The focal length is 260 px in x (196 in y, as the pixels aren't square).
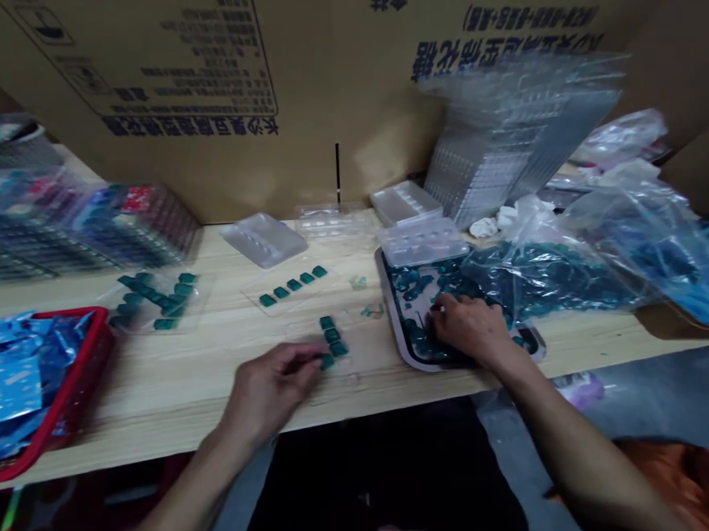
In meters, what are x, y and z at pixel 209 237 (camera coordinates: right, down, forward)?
(-0.304, -0.076, 0.550)

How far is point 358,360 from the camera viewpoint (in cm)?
35.0

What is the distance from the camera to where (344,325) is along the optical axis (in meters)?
0.389

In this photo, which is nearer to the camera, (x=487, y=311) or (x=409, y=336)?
(x=487, y=311)

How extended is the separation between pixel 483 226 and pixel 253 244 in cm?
46.6

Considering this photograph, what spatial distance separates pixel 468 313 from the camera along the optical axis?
1.041 ft

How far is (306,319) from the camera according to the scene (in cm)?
40.1

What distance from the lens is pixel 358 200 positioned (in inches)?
23.06

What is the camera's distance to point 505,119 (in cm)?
36.9

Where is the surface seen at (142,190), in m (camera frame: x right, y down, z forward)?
(-0.356, -0.166, 0.448)

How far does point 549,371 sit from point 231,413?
0.387 meters

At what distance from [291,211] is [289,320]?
313mm

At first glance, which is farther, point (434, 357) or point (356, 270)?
point (356, 270)

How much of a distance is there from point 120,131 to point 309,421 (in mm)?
579

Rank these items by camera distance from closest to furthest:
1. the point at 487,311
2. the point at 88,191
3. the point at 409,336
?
the point at 487,311 → the point at 409,336 → the point at 88,191

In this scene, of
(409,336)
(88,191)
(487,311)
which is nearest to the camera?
(487,311)

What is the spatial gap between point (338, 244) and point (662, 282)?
0.522 meters

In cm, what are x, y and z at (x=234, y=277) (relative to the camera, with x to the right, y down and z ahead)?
(-21.8, 2.9, 46.8)

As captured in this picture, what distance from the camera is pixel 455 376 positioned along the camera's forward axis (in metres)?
0.329

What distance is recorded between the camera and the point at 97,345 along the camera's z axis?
1.096ft

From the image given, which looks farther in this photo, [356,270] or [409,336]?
[356,270]

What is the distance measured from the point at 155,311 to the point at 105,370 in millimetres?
114

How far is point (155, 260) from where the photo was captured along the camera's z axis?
46.4 cm
